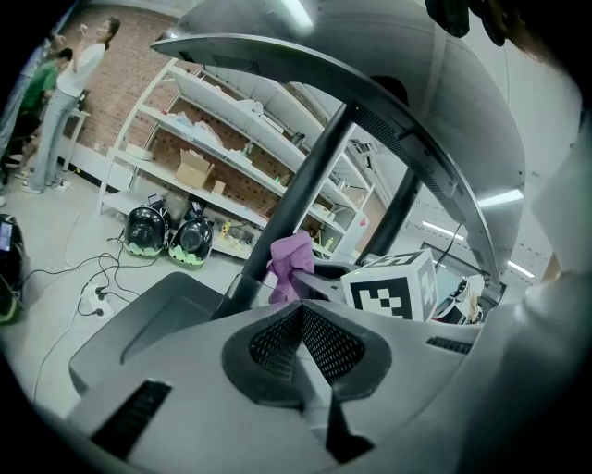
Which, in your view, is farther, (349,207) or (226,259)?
(349,207)

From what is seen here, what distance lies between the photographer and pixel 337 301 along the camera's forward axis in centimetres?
13.8

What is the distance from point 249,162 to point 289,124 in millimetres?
997

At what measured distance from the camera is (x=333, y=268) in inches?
9.04

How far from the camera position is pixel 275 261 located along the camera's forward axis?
0.212 m

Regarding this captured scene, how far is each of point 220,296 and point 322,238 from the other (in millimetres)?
2462

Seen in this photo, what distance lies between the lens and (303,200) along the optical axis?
23.6 cm

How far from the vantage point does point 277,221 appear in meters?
0.235

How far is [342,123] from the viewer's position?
21.4cm

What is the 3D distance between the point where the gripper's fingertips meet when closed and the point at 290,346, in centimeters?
4.1

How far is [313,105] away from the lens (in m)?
1.805

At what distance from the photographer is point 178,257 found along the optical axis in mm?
904

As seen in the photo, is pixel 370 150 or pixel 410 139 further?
pixel 370 150

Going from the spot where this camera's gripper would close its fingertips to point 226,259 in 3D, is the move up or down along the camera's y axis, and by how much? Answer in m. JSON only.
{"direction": "down", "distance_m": 0.276}

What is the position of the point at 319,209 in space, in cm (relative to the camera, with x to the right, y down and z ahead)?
(32.9, -34.1, 210.0)

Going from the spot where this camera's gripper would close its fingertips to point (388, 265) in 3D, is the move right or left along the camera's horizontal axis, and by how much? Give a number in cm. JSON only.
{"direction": "right", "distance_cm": 7.2}

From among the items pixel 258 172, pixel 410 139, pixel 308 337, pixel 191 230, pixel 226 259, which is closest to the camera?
pixel 308 337

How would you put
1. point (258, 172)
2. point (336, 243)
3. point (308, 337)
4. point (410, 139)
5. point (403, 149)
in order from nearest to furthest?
point (308, 337) < point (410, 139) < point (403, 149) < point (258, 172) < point (336, 243)

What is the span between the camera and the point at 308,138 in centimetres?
177.2

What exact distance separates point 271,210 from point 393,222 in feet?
6.783

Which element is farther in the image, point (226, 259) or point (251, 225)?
point (251, 225)

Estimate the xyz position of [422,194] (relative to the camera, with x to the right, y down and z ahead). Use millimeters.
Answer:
(3087, -922, 2733)

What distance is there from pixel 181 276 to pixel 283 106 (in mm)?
1908

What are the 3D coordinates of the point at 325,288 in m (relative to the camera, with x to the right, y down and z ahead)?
(0.034, 0.072, 0.168)

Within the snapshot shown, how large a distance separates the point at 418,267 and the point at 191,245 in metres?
1.275

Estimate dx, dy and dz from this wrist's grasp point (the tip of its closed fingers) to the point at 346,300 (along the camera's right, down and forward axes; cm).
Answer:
(3.9, 1.3, 1.4)

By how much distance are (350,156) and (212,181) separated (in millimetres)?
2495
